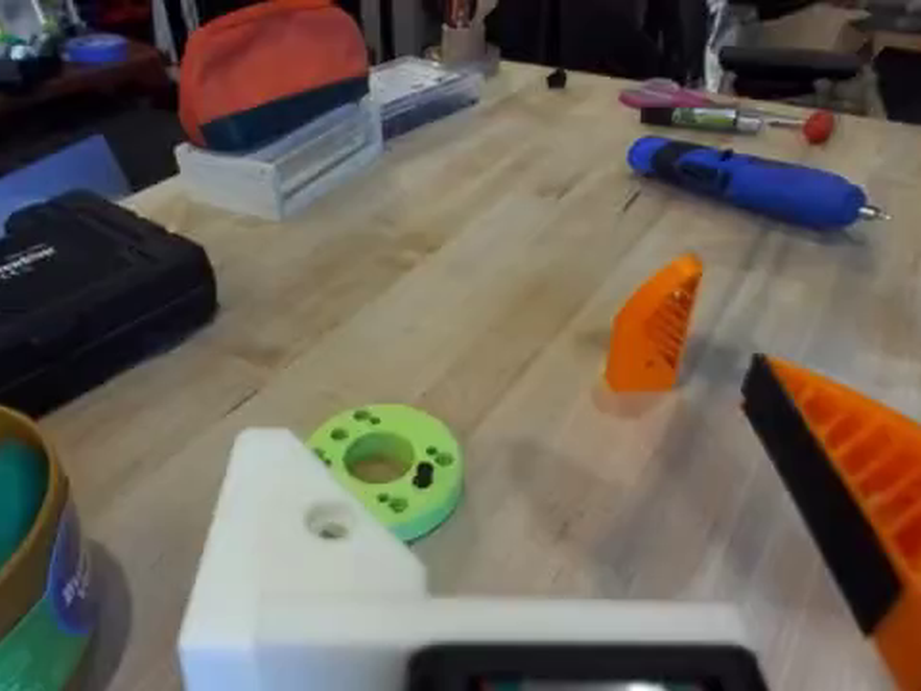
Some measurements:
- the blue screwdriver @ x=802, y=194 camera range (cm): 57.5
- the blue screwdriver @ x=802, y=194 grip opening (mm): 42
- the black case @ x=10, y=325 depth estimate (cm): 40.5
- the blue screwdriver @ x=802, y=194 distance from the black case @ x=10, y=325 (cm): 58.9
